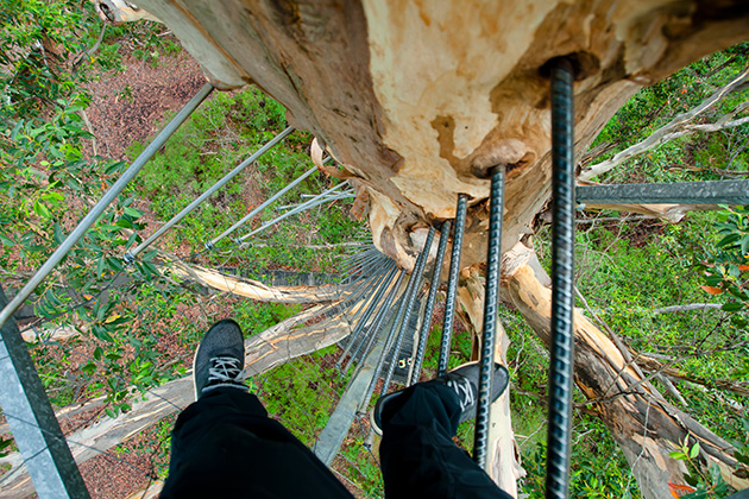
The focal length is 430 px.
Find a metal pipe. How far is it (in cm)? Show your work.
Pixel: (490, 320)
Endpoints: (480, 465), (499, 165)
Size in pixels = √((499 − 480)² + (465 − 165)²) = 301 px
True size ≈ 60.0 cm
Depth = focal length × true size ÷ size in pixels = 430 × 60.0 ÷ 301 = 85.7 cm
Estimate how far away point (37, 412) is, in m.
1.08
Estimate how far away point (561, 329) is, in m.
0.72
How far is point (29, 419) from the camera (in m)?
1.06
